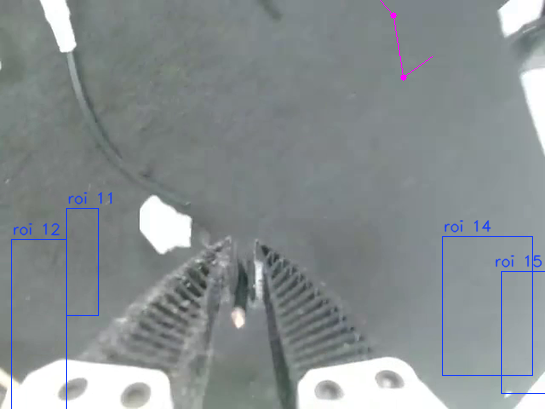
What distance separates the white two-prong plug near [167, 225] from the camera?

Around 28.0 cm

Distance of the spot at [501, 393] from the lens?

Around 46.6 cm

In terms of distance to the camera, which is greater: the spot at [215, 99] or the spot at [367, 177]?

The spot at [367, 177]

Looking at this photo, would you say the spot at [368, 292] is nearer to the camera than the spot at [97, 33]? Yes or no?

No

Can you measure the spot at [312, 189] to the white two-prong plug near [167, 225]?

Around 12.0 cm

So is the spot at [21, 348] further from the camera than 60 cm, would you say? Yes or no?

No

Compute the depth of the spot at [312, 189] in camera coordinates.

Around 32.1 cm

